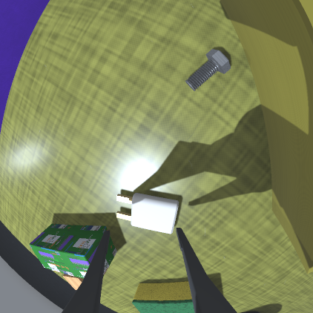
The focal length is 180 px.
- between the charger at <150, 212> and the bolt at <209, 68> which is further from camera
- the charger
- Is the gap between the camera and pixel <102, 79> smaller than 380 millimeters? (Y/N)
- Y
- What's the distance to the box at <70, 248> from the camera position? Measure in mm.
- about 162 millimeters
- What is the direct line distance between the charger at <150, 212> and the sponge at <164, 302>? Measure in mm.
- about 137 millimeters
